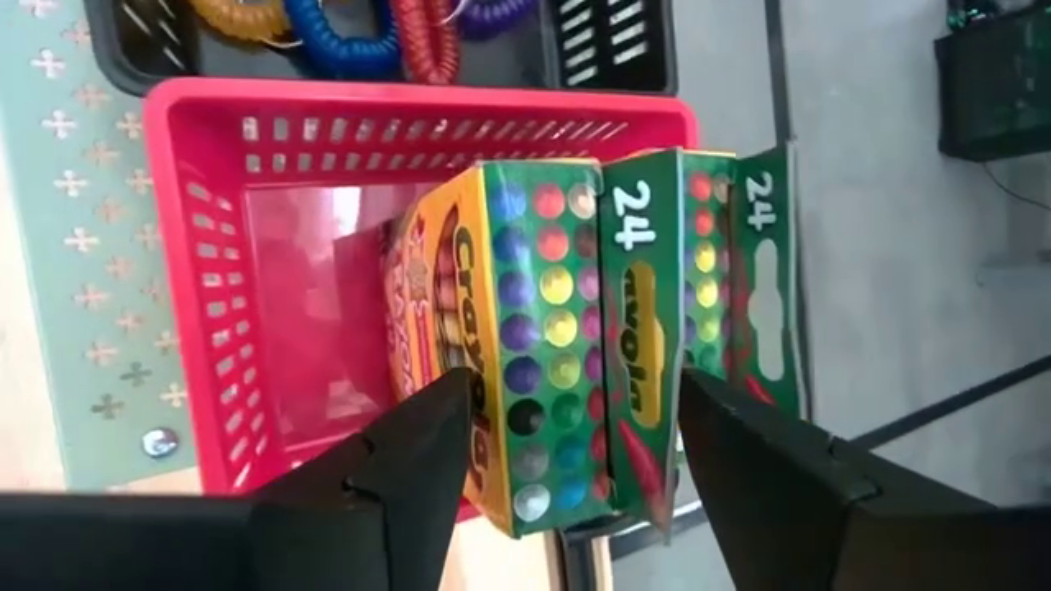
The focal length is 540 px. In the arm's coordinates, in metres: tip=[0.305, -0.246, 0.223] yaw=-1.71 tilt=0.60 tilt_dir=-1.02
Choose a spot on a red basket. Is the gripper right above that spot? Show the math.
Red basket: pixel (214, 247)
Going straight down, the gripper lands at: (578, 389)
Offset right in the picture ≈ -0.068 m
Offset up in the picture ≈ 0.032 m
Picture right, in the arm's axes = (cos(yaw), sin(yaw)) = (cos(-1.71), sin(-1.71)) = (-0.139, -0.990)
Picture up, in the arm's axes = (-sin(yaw), cos(yaw)) = (0.990, -0.139)
Move = offset right × picture right + offset up × picture up = -0.068 × (-0.139, -0.990) + 0.032 × (0.990, -0.139) = (0.041, 0.063) m
New position = tip + move = (0.305, -0.246) + (0.041, 0.063) = (0.346, -0.183) m
Length of the move = √(0.041² + 0.063²) = 0.075 m
Lined up (within 0.02 m)? 0.075 ≥ 0.02, so no
